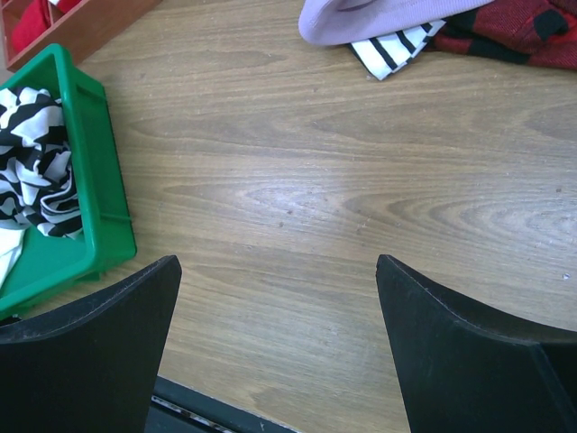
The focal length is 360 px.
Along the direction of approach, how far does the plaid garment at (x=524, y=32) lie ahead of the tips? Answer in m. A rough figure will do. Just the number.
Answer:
0.15
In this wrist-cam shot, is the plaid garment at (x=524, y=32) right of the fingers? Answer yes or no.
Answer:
yes
